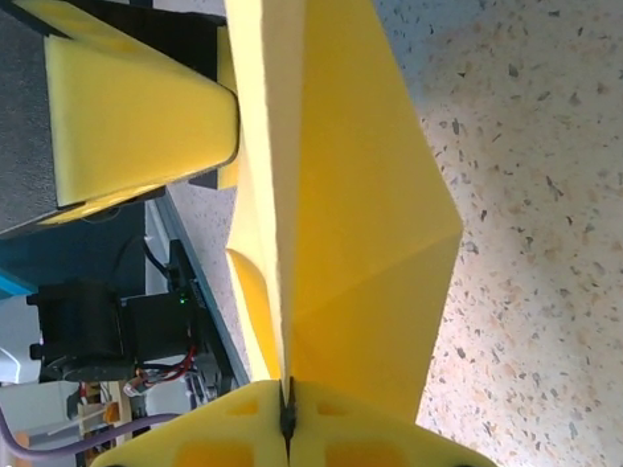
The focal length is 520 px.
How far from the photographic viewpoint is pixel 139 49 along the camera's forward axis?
11.3 cm

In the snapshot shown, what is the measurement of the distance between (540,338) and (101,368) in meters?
0.388

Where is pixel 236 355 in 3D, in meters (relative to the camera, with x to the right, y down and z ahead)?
(-0.063, 0.101, 0.432)

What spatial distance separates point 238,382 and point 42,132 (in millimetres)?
355

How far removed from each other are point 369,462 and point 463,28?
5.27 inches

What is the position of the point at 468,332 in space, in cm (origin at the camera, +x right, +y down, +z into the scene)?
(5.1, 3.2, 17.2)

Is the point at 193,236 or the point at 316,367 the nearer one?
the point at 316,367

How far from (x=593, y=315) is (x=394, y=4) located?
124 mm

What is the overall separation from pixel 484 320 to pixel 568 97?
0.071 meters

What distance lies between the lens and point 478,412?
17.3 cm

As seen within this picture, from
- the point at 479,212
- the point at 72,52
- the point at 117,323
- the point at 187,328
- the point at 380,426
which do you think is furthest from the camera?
the point at 187,328

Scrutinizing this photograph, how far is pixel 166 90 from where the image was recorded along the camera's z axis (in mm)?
106

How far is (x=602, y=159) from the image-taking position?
125 mm

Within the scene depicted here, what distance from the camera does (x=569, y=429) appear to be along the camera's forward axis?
5.58 inches

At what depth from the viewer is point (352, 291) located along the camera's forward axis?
114 mm

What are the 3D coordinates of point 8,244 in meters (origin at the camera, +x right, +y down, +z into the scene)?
(-0.429, 0.015, 0.706)

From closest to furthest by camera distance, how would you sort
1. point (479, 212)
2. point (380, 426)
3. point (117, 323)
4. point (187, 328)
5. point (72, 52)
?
1. point (380, 426)
2. point (72, 52)
3. point (479, 212)
4. point (117, 323)
5. point (187, 328)

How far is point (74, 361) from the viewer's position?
0.426 metres

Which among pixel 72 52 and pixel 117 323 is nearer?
pixel 72 52

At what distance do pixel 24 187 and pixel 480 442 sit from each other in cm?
15.6

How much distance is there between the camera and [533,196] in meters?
0.143

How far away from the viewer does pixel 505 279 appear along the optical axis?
0.156 m

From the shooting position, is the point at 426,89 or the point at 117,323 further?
the point at 117,323
